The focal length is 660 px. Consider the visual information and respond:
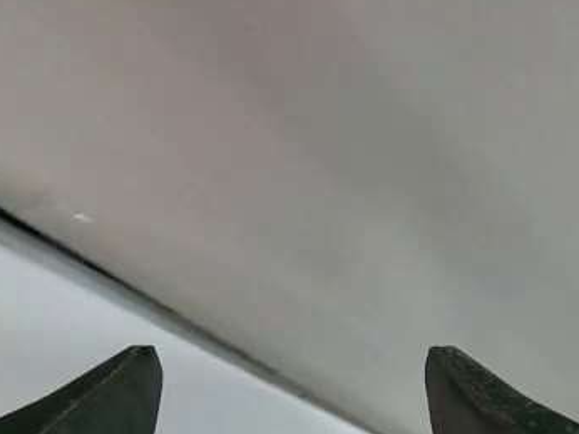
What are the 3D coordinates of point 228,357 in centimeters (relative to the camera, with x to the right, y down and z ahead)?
(-5.5, 12.7, 59.4)

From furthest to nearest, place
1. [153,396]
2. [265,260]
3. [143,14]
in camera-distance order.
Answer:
1. [265,260]
2. [143,14]
3. [153,396]

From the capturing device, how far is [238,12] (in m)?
0.369

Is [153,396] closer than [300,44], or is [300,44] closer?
[153,396]

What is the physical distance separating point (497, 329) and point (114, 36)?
0.405m

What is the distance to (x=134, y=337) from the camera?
0.528 metres

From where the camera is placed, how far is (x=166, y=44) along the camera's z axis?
38.3 cm

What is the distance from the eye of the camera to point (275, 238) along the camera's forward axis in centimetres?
50.4

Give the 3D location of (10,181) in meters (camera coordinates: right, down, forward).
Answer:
(-0.186, -0.022, 0.459)

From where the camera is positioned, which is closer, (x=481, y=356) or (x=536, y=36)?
(x=536, y=36)

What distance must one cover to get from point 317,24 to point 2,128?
20.4 centimetres

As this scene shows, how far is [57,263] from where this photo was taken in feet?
1.654

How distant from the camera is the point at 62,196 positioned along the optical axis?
47.1cm

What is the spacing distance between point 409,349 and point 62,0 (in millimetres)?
413

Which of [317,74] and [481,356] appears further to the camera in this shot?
[481,356]

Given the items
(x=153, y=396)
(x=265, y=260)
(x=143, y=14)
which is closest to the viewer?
(x=153, y=396)

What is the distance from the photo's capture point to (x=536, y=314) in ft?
1.886

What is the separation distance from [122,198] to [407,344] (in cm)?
29.2

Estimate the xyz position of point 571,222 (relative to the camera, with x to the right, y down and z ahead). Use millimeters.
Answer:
(209, 4, 489)

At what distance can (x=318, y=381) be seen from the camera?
2.131ft

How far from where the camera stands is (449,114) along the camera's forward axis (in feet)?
1.371

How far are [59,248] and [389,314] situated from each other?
10.79 inches

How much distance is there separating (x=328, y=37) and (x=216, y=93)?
0.075 meters
